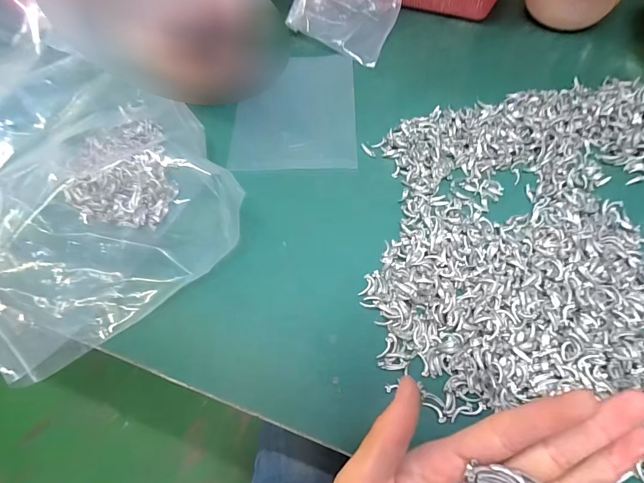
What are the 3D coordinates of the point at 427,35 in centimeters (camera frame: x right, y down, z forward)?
(15.4, -30.0, 53.7)

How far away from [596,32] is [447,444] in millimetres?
628

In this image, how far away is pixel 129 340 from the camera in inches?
13.27

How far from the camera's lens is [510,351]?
307mm

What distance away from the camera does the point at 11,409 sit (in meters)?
1.137

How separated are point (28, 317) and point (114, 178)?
157 mm

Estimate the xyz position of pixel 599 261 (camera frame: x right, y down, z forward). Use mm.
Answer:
(255, 19, 339)

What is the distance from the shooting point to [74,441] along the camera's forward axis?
2.953 ft

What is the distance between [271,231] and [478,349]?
22.4 centimetres

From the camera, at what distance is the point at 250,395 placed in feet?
1.156

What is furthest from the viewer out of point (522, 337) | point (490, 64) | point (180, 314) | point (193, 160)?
point (490, 64)

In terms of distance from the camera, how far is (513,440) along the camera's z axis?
155 mm

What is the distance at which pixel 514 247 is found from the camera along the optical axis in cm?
35.3

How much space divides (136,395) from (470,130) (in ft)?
3.307

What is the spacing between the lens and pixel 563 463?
0.152 m

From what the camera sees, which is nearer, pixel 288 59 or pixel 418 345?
pixel 418 345

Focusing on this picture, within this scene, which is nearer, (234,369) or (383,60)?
(234,369)

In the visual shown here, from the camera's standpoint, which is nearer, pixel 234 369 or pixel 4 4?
pixel 234 369

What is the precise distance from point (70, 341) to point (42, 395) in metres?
1.149

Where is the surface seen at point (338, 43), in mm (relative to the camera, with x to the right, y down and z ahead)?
(22, -271, 505)

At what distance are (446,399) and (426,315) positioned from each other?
7.0 cm

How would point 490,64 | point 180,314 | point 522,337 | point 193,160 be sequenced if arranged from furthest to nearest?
1. point 490,64
2. point 193,160
3. point 180,314
4. point 522,337

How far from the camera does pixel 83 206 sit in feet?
1.314
